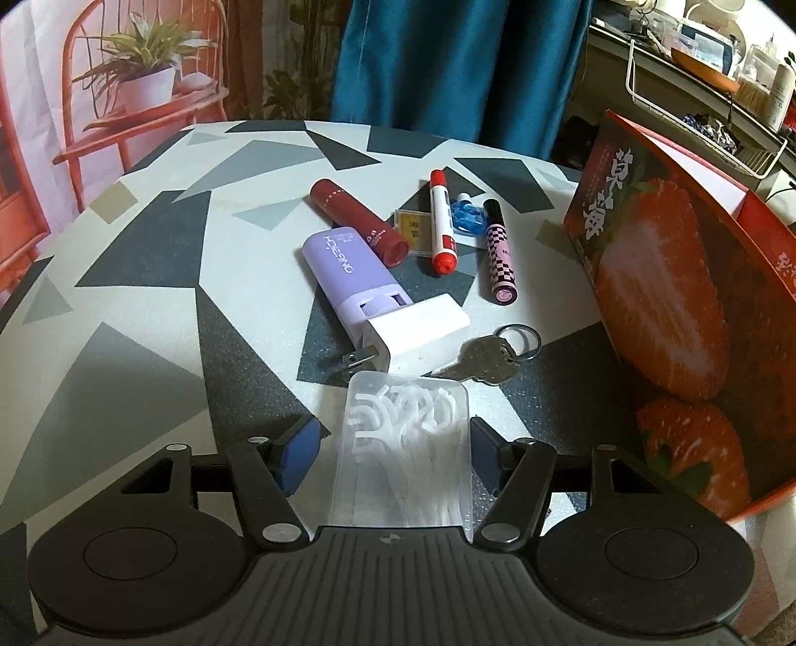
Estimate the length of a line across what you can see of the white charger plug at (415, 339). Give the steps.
Physical size ≈ 6.4 cm
Opposite edges: (344, 364), (469, 322)
Apparent size = √((469 − 344)² + (364 − 322)²) = 132 px
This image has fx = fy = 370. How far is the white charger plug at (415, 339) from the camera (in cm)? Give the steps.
Distance from the camera = focal length × physical size ÷ apparent size = 370 × 6.4 ÷ 132 = 17.9 cm
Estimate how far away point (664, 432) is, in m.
0.16
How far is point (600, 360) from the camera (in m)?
0.22
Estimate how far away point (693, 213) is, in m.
0.15
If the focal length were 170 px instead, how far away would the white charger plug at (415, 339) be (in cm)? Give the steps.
Distance from the camera = focal length × physical size ÷ apparent size = 170 × 6.4 ÷ 132 = 8.2 cm
